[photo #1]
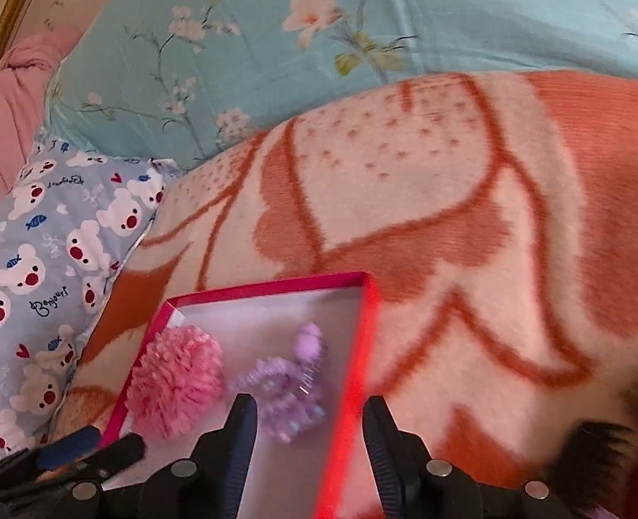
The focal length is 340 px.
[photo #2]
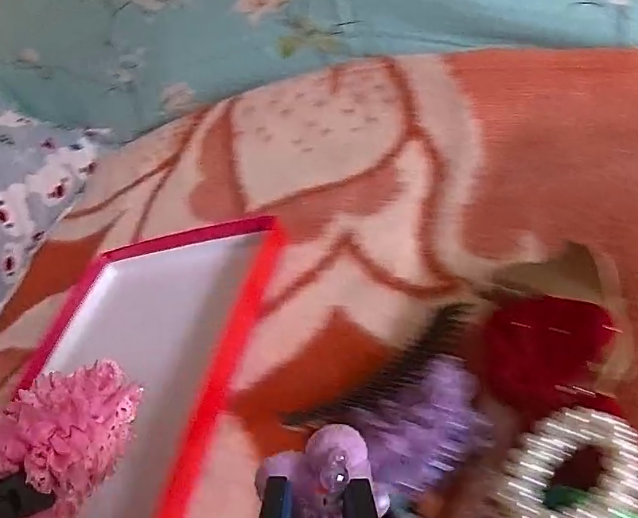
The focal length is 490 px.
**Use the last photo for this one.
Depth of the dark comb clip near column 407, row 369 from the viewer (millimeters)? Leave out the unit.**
276

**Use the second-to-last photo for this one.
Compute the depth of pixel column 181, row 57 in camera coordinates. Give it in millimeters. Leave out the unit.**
347

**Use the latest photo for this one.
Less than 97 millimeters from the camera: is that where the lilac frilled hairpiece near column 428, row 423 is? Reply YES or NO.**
NO

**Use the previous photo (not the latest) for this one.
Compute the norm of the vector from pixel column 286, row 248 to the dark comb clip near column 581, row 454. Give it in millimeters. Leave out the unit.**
273

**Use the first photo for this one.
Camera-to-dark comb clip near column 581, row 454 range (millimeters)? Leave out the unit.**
111

